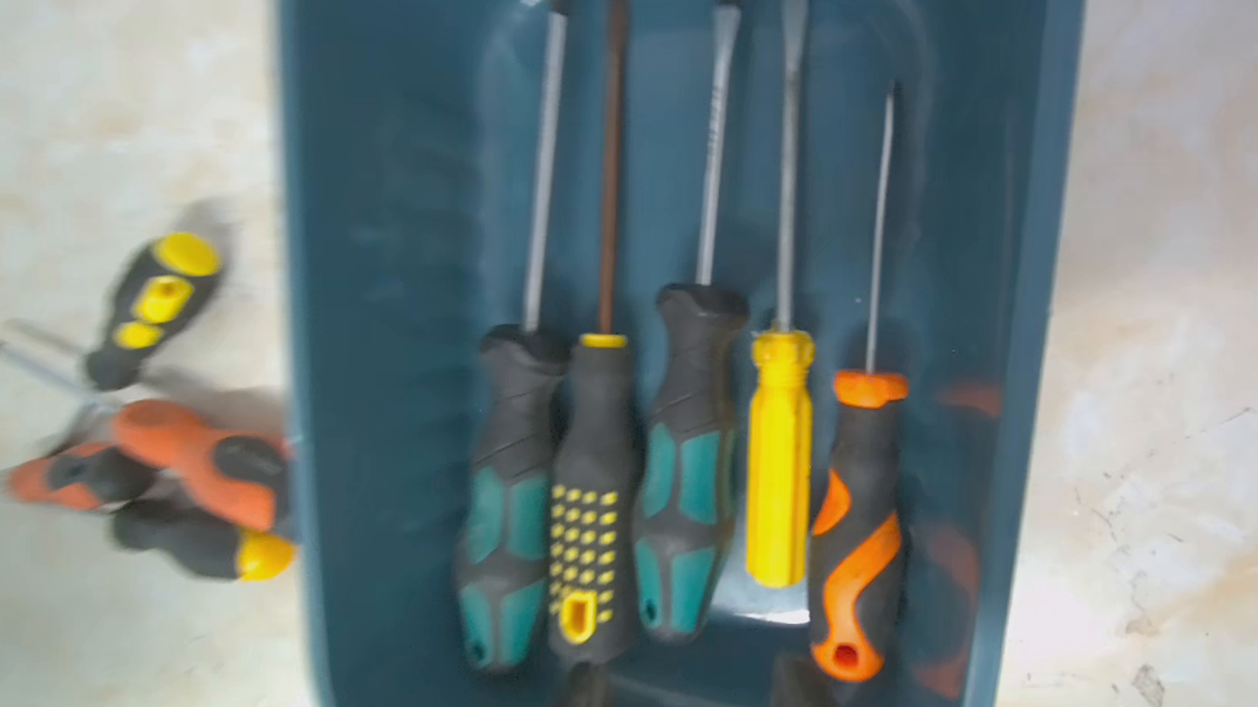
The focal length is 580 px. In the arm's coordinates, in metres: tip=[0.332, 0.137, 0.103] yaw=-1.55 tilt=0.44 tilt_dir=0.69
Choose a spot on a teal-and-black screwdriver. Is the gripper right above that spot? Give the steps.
Teal-and-black screwdriver: pixel (684, 501)
Spot straight below the gripper: (770, 496)
Offset right in the image ~ -0.021 m
Offset up in the image ~ 0.000 m
Image right, in the arm's axes = (cos(yaw), sin(yaw)) = (cos(-1.55), sin(-1.55)) = (0.021, -1.000)
Image up, in the arm's axes = (-sin(yaw), cos(yaw)) = (1.000, 0.021)
Move = offset right * image right + offset up * image up = -0.021 * (0.021, -1.000) + 0.000 * (1.000, 0.021) = (0.000, 0.021) m
New position = tip + move = (0.332, 0.137) + (0.000, 0.021) = (0.332, 0.158) m
Length of the move = sqrt(0.000**2 + 0.021**2) = 0.021 m
Lined up (within 0.02 m)? 0.021 >= 0.02, so no
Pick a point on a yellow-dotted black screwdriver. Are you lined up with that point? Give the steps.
Yellow-dotted black screwdriver: pixel (593, 591)
Spot straight below the gripper: (770, 496)
Offset right in the image ~ -0.050 m
Offset up in the image ~ -0.029 m
Image right, in the arm's axes = (cos(yaw), sin(yaw)) = (cos(-1.55), sin(-1.55)) = (0.021, -1.000)
Image up, in the arm's axes = (-sin(yaw), cos(yaw)) = (1.000, 0.021)
Move = offset right * image right + offset up * image up = -0.050 * (0.021, -1.000) + (-0.029) * (1.000, 0.021) = (-0.030, 0.049) m
New position = tip + move = (0.332, 0.137) + (-0.030, 0.049) = (0.302, 0.186) m
Length of the move = sqrt((-0.030)**2 + 0.049**2) = 0.057 m
Lined up (within 0.02 m)? 0.057 >= 0.02, so no
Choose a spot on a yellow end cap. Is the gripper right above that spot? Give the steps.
Yellow end cap: pixel (182, 252)
Spot straight below the gripper: (770, 496)
Offset right in the image ~ -0.216 m
Offset up in the image ~ 0.064 m
Image right, in the arm's axes = (cos(yaw), sin(yaw)) = (cos(-1.55), sin(-1.55)) = (0.021, -1.000)
Image up, in the arm's axes = (-sin(yaw), cos(yaw)) = (1.000, 0.021)
Move = offset right * image right + offset up * image up = -0.216 * (0.021, -1.000) + 0.064 * (1.000, 0.021) = (0.059, 0.217) m
New position = tip + move = (0.332, 0.137) + (0.059, 0.217) = (0.391, 0.354) m
Length of the move = sqrt(0.059**2 + 0.217**2) = 0.225 m
Lined up (within 0.02 m)? 0.225 >= 0.02, so no
